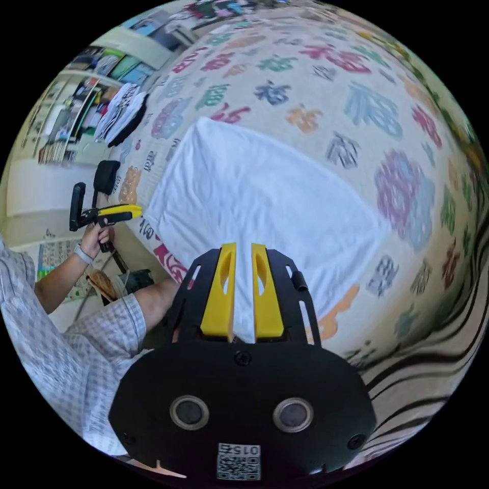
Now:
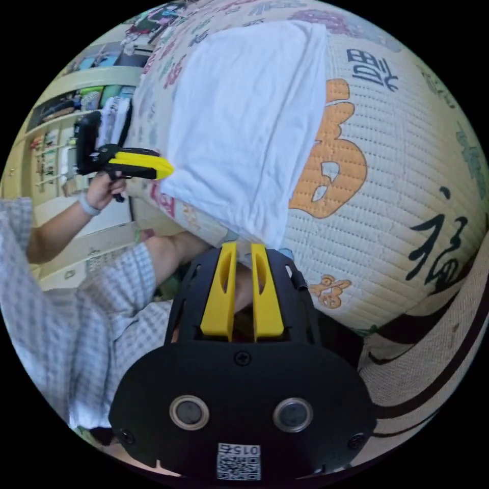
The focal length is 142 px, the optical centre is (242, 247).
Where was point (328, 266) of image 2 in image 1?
hidden
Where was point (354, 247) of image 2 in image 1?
hidden
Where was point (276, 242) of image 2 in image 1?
hidden
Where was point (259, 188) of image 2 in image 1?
hidden
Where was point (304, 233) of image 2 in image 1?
hidden
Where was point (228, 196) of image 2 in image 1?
hidden
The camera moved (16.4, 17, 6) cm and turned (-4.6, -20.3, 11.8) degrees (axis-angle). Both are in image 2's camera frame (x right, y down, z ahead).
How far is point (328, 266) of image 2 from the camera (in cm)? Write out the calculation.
In image 1: hidden, so can't triangulate
Depth by eye ≈ 13.4 cm
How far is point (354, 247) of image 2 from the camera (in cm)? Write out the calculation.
In image 1: hidden, so can't triangulate
Depth by eye ≈ 11.2 cm
